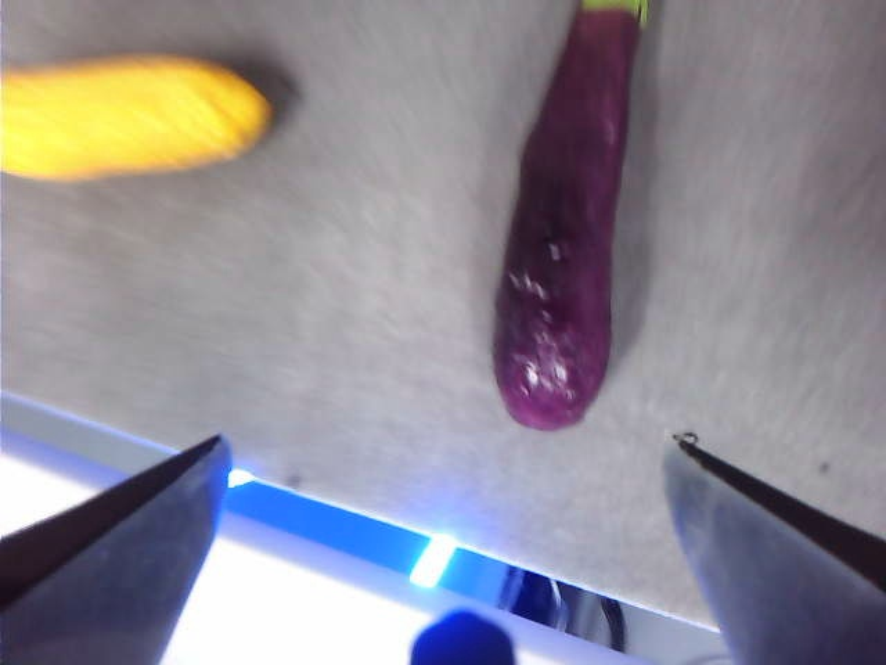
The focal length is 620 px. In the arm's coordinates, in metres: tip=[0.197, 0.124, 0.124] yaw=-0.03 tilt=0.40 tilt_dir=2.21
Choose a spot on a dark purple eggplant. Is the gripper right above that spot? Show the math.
Dark purple eggplant: pixel (551, 304)
Spot straight below the gripper: (522, 404)
Error right in the picture ≈ 0.010 m
Error up in the picture ≈ 0.034 m
Picture right, in the arm's axes = (cos(yaw), sin(yaw)) = (cos(-0.03), sin(-0.03)) = (1.000, -0.030)
Picture up, in the arm's axes = (-sin(yaw), cos(yaw)) = (0.030, 1.000)
Move = error right × picture right + error up × picture up = 0.010 × (1.000, -0.030) + 0.034 × (0.030, 1.000) = (0.011, 0.034) m
Target = tip + move = (0.197, 0.124) + (0.011, 0.034) = (0.208, 0.158) m
Length of the move = √(0.011² + 0.034²) = 0.036 m
Lined up (within 0.02 m)? 0.036 ≥ 0.02, so no
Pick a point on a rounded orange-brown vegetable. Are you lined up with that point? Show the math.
Rounded orange-brown vegetable: pixel (133, 114)
Spot straight below the gripper: (522, 404)
Error right in the picture ≈ -0.146 m
Error up in the picture ≈ 0.103 m
Picture right, in the arm's axes = (cos(yaw), sin(yaw)) = (cos(-0.03), sin(-0.03)) = (1.000, -0.030)
Picture up, in the arm's axes = (-sin(yaw), cos(yaw)) = (0.030, 1.000)
Move = error right × picture right + error up × picture up = -0.146 × (1.000, -0.030) + 0.103 × (0.030, 1.000) = (-0.143, 0.107) m
Target = tip + move = (0.197, 0.124) + (-0.143, 0.107) = (0.054, 0.231) m
Length of the move = √((-0.143)² + 0.107²) = 0.179 m
Lined up (within 0.02 m)? 0.179 ≥ 0.02, so no
